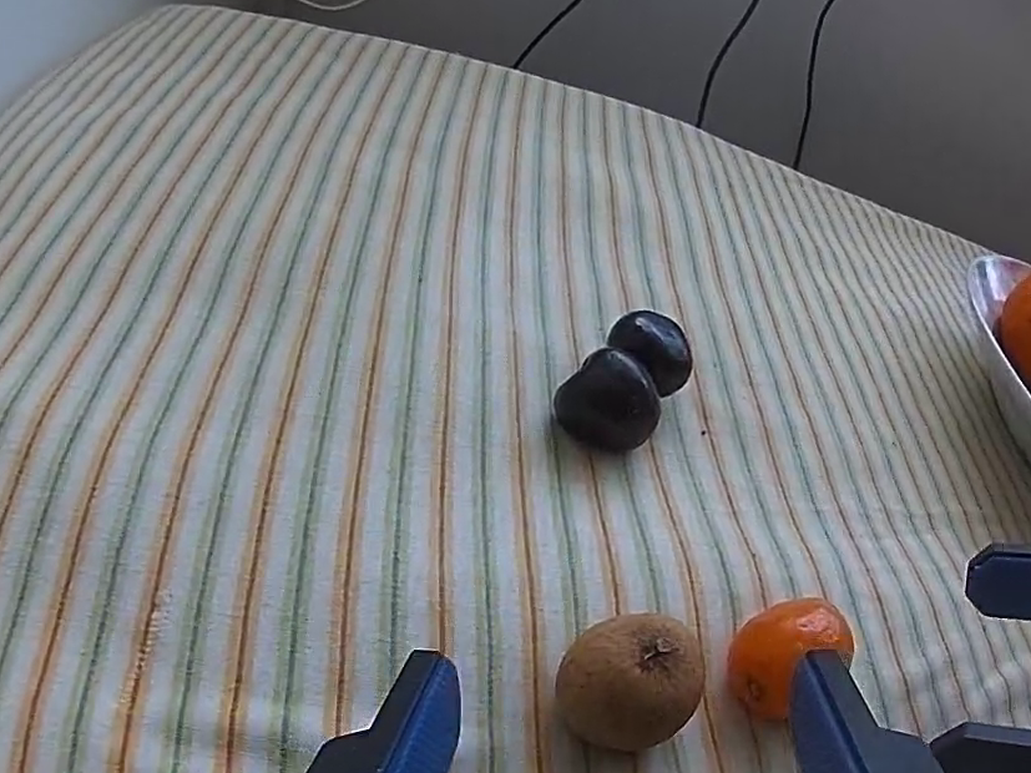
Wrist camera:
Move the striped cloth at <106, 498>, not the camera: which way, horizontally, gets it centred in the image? right
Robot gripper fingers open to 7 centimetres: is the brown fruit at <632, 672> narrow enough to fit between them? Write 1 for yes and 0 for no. 1
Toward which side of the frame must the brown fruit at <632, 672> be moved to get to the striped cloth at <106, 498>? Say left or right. left
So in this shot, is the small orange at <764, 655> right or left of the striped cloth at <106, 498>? right
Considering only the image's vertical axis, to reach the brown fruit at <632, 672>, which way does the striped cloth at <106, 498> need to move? down
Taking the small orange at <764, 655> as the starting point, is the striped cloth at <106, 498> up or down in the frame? up
